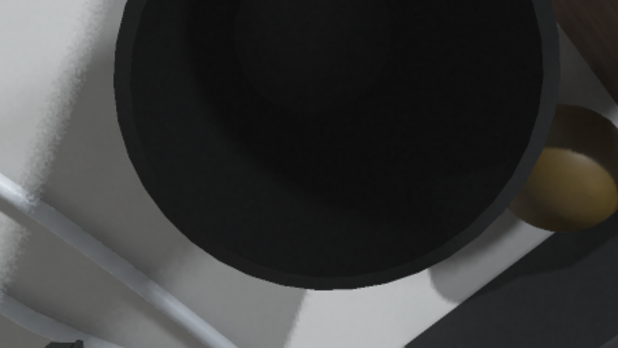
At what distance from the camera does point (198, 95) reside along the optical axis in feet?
0.461

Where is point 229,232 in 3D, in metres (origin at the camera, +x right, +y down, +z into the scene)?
(-0.017, 0.012, 0.118)

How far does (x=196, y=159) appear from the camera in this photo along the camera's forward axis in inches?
4.96

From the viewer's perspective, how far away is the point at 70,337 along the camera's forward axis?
0.215 meters

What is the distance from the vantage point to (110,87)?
18.8cm

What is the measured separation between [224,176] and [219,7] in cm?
4.9

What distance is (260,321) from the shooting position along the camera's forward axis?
223 mm

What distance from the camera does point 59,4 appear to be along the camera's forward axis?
0.178 m

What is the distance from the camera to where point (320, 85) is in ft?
0.614

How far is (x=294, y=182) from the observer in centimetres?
14.8

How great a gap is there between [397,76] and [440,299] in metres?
0.095

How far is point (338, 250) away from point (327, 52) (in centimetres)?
8.1

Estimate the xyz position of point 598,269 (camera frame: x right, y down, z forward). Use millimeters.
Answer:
(91, 30, 188)
